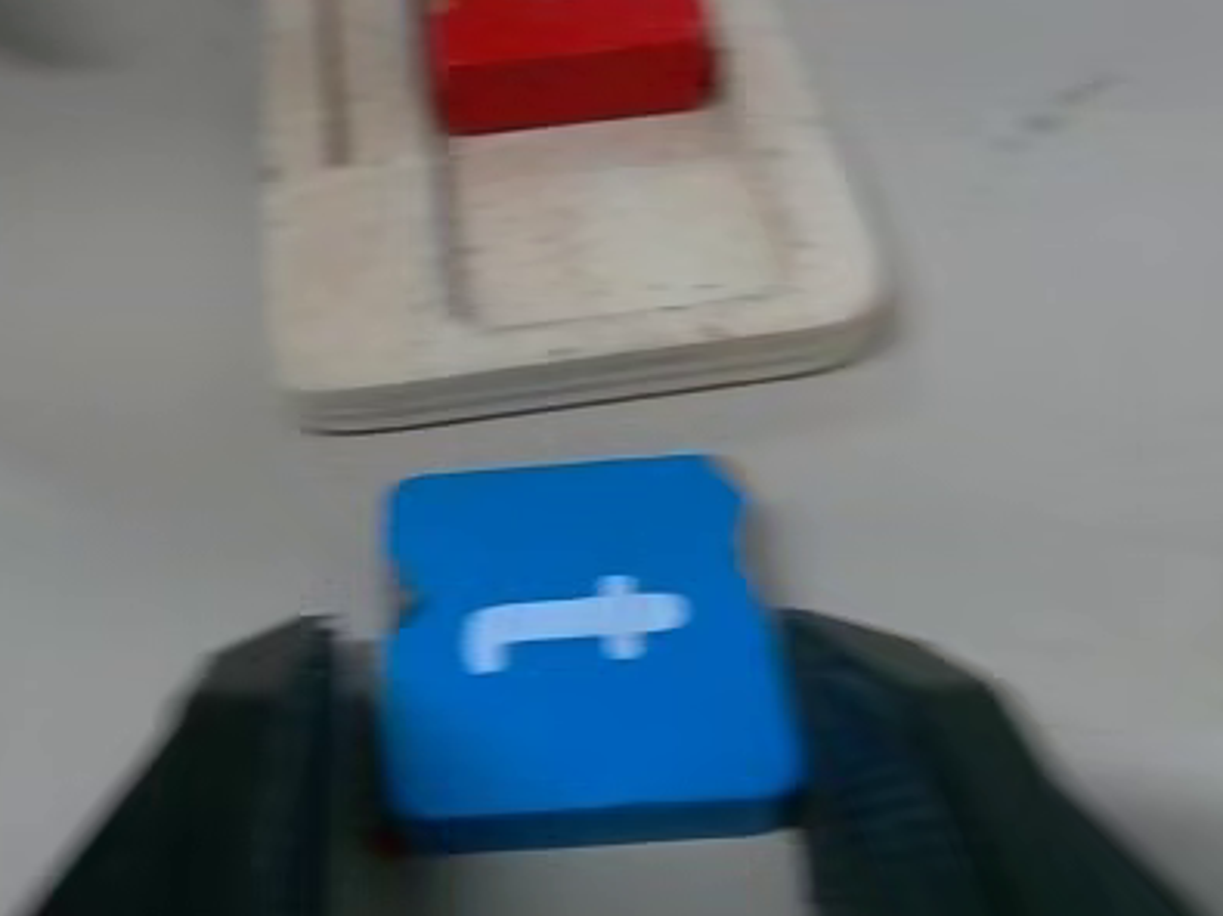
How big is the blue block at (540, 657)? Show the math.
Actual span ≈ 2.9 cm
Endpoints: (386, 669), (775, 640)
Apparent span = √((775 − 386)² + (669 − 640)²) = 390 px
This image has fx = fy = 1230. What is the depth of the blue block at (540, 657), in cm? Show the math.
Depth = focal length × actual span / apparent span = 1230 × 2.9 / 390 = 9.1 cm
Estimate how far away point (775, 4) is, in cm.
13.9
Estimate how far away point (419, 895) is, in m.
0.093
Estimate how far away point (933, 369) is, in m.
0.111
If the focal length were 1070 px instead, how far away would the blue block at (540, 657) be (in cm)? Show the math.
Depth = focal length × actual span / apparent span = 1070 × 2.9 / 390 = 8.0 cm
